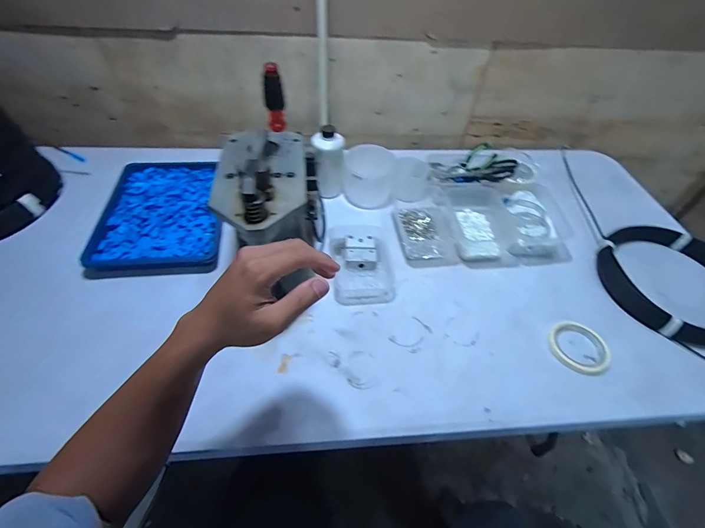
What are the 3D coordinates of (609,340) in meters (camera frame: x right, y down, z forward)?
(0.447, 0.134, 0.595)

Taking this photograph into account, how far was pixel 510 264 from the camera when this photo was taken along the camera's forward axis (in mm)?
722

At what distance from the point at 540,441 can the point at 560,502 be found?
0.171 metres

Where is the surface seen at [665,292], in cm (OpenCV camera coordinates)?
(65.7, 6.0, 71.7)

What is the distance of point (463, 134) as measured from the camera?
1093 mm

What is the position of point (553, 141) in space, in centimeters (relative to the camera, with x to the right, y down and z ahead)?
(66.9, -40.8, 114.0)

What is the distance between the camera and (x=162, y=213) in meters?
0.733

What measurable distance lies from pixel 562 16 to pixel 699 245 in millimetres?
640

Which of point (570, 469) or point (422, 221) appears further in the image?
point (570, 469)

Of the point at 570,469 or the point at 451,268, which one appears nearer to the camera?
the point at 451,268

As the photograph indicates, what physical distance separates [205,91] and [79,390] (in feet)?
2.499

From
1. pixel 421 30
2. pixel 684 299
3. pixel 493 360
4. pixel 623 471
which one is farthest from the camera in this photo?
pixel 623 471

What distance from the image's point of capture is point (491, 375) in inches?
21.84

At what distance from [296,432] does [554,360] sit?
43.4 centimetres

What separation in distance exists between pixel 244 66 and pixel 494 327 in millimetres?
888

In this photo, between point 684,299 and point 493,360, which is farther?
point 684,299

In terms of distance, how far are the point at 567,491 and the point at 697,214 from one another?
1140mm

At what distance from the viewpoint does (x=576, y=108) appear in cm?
106.3

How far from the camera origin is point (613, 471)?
3.690 ft

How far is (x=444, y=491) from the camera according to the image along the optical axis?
104.1 cm

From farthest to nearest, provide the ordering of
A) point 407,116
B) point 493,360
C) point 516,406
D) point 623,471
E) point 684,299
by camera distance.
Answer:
point 623,471 > point 407,116 > point 684,299 > point 493,360 > point 516,406

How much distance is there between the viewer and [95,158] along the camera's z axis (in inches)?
32.32

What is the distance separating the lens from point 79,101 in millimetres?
862
